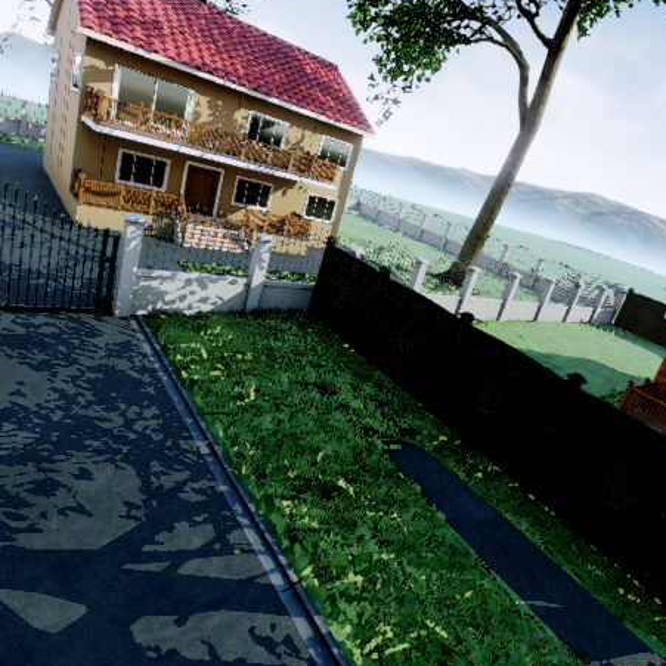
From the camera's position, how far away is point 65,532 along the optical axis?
20.6 ft

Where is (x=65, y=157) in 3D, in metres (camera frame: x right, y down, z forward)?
(-11.06, -7.41, 20.57)

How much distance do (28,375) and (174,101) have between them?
23190 millimetres

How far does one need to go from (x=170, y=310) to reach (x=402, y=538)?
864 cm

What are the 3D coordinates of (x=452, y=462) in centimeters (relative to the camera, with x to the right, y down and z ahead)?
(246, 261, 954)

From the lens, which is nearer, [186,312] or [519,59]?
[186,312]

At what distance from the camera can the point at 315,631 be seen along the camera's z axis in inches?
230

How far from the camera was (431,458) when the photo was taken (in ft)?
31.7

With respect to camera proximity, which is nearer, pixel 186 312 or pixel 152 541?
pixel 152 541

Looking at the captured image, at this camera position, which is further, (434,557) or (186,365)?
(186,365)

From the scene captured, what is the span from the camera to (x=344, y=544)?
279 inches

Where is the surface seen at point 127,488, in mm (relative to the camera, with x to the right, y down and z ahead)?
(-2875, 2179, 7173)

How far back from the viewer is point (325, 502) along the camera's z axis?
769cm

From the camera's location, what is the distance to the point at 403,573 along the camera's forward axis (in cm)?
678

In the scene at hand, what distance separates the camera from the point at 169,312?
13.0m

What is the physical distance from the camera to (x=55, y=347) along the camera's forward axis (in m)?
10.1

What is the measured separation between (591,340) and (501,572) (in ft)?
63.3

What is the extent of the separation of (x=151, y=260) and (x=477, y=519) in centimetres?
1362

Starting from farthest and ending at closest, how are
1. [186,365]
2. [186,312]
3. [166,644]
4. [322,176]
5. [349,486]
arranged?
[322,176] > [186,312] > [186,365] > [349,486] > [166,644]

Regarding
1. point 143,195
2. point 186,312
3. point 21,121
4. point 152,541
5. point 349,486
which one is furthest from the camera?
point 21,121

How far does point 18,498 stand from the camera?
659 centimetres

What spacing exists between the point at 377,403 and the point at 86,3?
59.4ft

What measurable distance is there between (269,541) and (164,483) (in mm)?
1835
